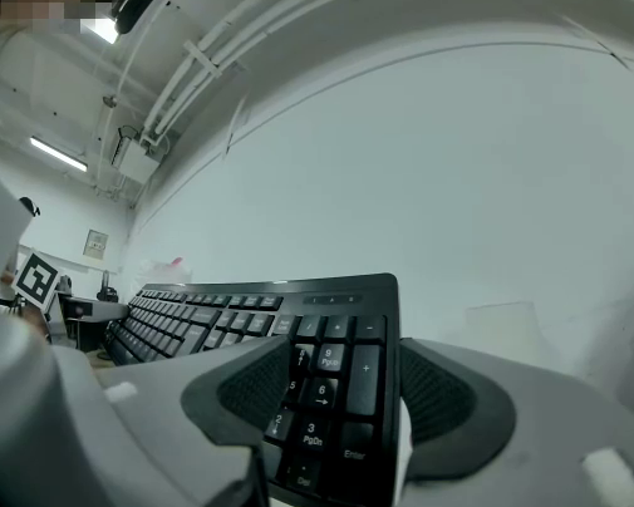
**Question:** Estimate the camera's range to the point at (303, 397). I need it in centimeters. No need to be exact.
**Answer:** 9 centimeters

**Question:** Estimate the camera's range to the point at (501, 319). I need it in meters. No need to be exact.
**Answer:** 0.20 meters

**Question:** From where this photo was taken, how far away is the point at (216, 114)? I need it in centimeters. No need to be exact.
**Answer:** 174 centimeters

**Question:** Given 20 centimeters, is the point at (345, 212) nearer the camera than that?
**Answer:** no

